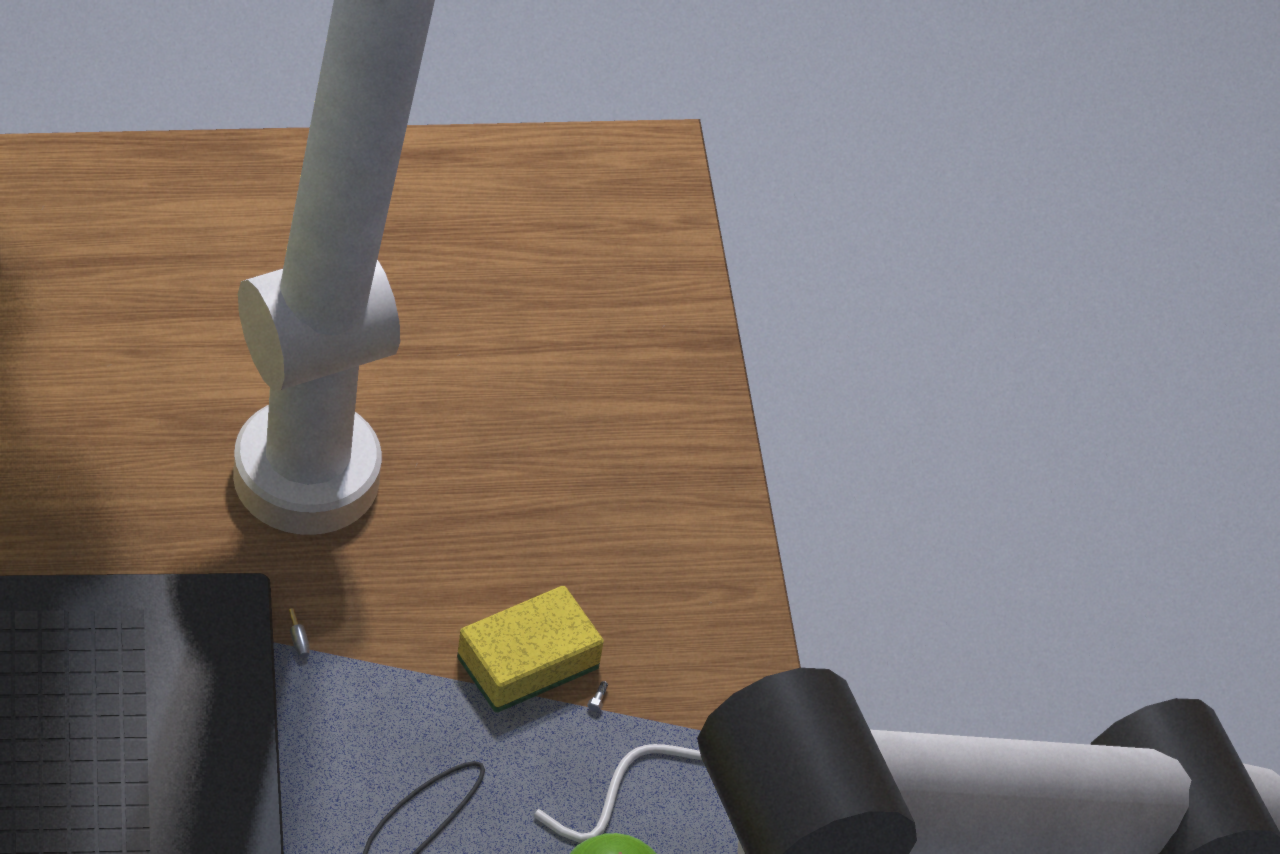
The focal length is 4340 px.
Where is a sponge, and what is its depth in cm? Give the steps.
Position in the image: (530, 648)
Edges: (469, 674), (590, 622)
Apparent size = √((590 - 469)² + (674 - 622)²) = 132 px
Real size ≈ 9.5 cm
Depth = focal length · real size / apparent size = 4340 · 9.5 / 132 = 312.3 cm
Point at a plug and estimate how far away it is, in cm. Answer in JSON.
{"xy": [299, 636], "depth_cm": 313.3}
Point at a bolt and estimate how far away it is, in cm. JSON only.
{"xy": [598, 697], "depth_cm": 313.2}
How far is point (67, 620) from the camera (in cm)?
311.9
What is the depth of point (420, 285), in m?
3.368
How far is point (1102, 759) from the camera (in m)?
2.706
